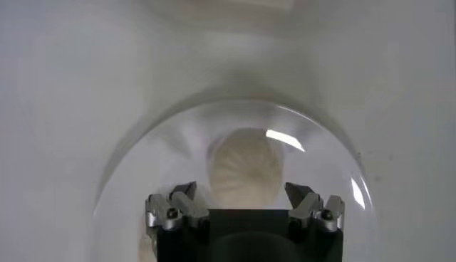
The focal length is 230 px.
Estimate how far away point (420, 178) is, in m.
0.301
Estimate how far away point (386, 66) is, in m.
0.296
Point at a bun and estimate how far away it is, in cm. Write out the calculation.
Pixel: (246, 170)
Edge pixels: (209, 168), (282, 168)
Size in pixels = 282 − 209 = 73 px
Actual size ≈ 8.5 cm
Depth = focal length × actual size ÷ size in pixels = 230 × 8.5 ÷ 73 = 26.8 cm
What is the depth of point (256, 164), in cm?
26.5
